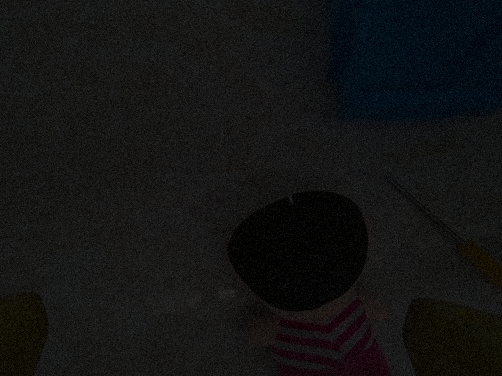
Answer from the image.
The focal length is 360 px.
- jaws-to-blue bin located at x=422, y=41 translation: Right: 224 mm, up: 37 mm, forward: 370 mm.
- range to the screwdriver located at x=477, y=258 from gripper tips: 342 mm.
